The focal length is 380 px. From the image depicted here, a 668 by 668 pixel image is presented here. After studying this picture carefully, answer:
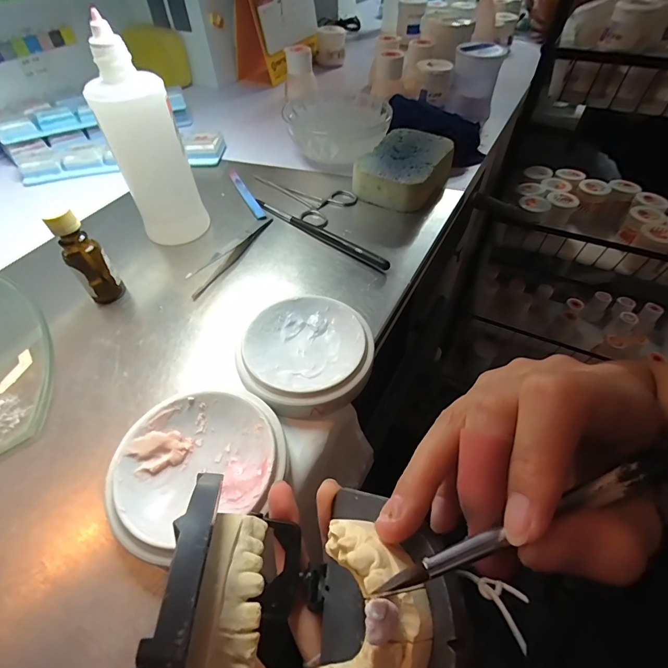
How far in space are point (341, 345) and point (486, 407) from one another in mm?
143

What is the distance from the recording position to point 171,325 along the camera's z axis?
28.5 centimetres

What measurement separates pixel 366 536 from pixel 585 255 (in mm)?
757

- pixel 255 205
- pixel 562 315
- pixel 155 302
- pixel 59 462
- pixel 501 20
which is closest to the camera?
pixel 59 462

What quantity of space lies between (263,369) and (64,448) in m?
0.126

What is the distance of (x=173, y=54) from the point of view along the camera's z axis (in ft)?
1.946

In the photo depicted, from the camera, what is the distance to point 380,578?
0.357 feet

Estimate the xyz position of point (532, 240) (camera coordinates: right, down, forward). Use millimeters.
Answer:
(369, -173, 698)

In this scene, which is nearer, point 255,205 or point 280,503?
point 280,503

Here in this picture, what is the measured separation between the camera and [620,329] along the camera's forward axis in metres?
0.861

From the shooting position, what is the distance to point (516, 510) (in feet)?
0.341

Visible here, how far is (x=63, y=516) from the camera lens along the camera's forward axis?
0.655ft

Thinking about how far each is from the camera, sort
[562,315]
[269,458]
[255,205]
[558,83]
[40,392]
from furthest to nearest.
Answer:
[562,315] → [558,83] → [255,205] → [40,392] → [269,458]

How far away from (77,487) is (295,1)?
74.1 cm

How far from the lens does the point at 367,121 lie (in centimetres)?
46.3

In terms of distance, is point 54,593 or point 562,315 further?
point 562,315

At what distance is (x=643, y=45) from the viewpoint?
0.500 m

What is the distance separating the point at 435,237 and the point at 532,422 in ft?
0.917

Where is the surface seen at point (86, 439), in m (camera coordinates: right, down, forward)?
(-0.150, 0.064, 0.228)

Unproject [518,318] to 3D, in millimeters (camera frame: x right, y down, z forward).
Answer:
(456, -38, 928)

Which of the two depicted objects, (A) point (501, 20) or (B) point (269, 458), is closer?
(B) point (269, 458)

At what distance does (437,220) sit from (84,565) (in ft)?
1.214

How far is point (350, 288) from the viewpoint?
315mm
